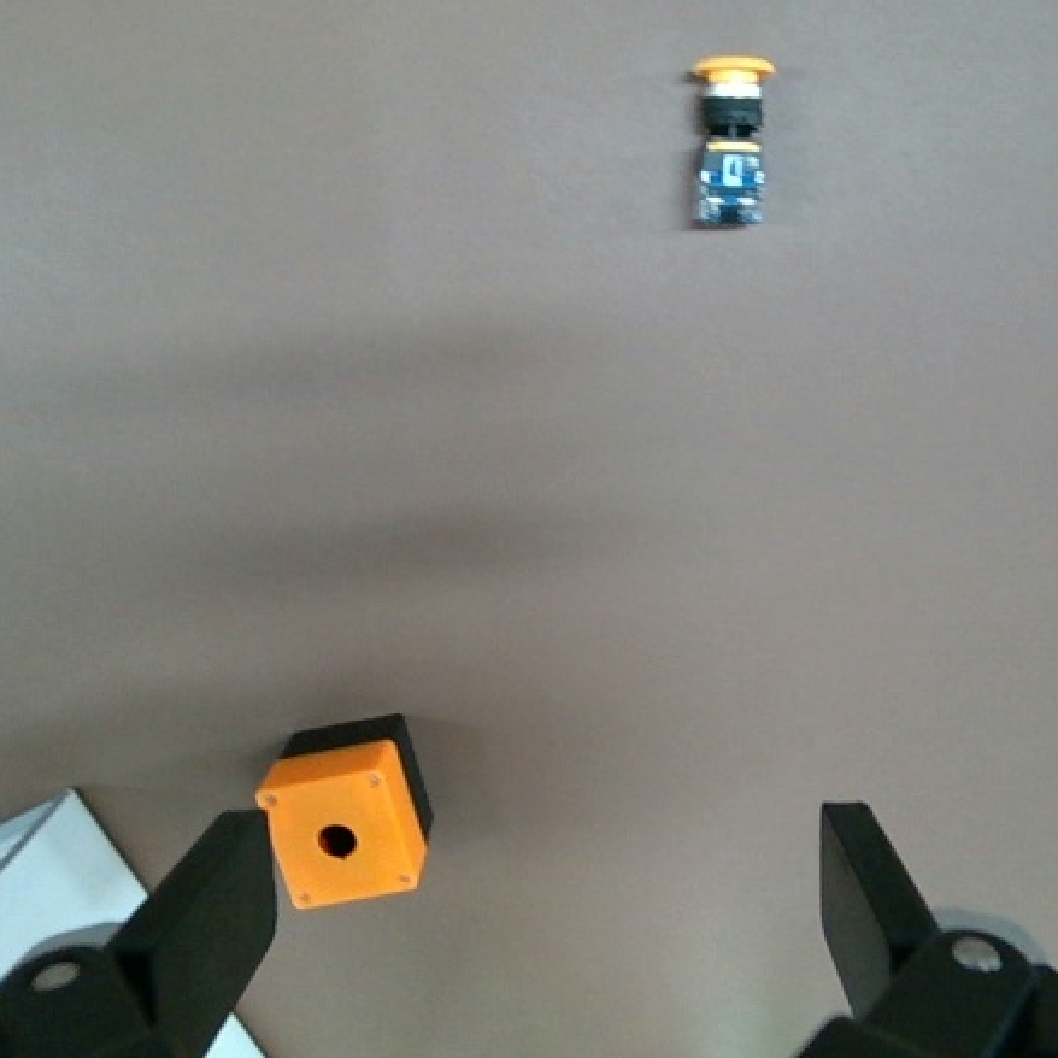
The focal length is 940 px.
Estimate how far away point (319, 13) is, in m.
0.463
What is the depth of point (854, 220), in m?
0.492
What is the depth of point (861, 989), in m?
0.131
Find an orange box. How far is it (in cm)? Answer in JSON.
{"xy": [343, 813], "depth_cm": 51.0}
